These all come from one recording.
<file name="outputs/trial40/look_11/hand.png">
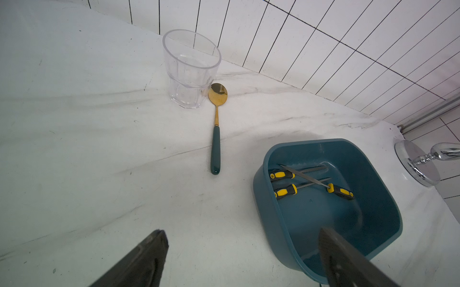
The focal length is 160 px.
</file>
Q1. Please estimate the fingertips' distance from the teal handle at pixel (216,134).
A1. 19.6cm

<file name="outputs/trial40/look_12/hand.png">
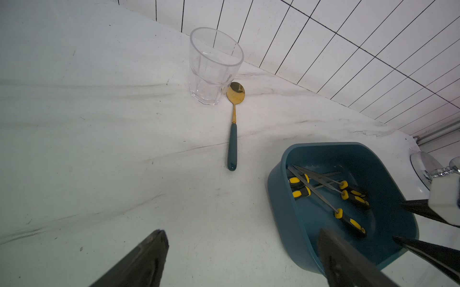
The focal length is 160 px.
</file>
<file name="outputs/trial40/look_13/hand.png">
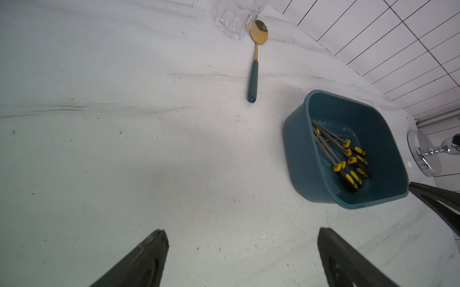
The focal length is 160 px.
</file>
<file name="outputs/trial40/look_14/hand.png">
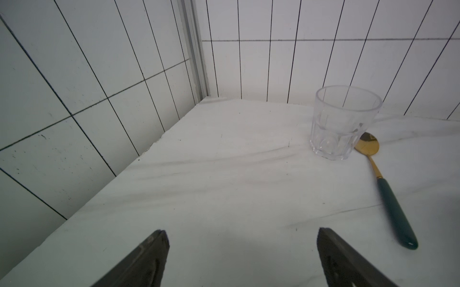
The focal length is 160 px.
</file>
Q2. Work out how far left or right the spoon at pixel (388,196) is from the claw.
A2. 18.7cm right

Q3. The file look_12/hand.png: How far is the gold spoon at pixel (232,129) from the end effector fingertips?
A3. 20.2cm

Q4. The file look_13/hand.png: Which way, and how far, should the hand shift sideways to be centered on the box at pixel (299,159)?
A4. 8.7cm right

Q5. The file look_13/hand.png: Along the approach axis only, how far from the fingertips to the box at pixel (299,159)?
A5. 13.4cm

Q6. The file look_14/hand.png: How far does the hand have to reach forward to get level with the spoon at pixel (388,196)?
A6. 8.9cm

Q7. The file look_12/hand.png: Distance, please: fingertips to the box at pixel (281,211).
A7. 14.0cm

